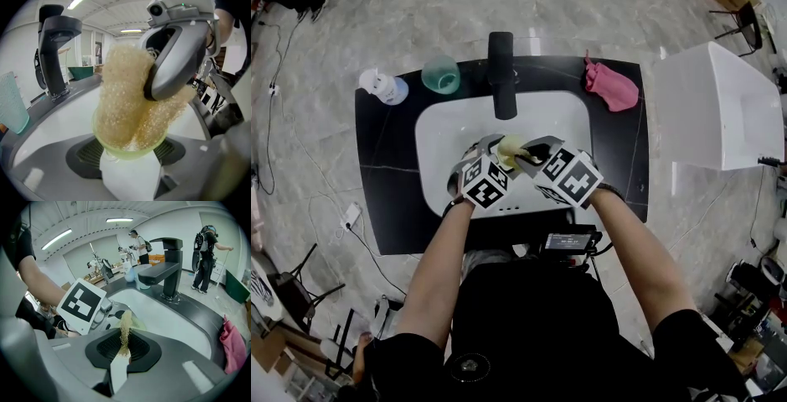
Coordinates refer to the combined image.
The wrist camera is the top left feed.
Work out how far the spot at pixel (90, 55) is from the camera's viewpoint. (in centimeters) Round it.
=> 304
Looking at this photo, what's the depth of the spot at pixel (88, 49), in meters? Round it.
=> 2.76
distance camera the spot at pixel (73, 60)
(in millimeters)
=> 2328
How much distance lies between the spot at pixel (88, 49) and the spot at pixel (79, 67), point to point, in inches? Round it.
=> 66
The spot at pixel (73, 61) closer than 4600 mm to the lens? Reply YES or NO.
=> YES
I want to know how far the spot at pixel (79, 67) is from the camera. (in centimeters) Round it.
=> 215
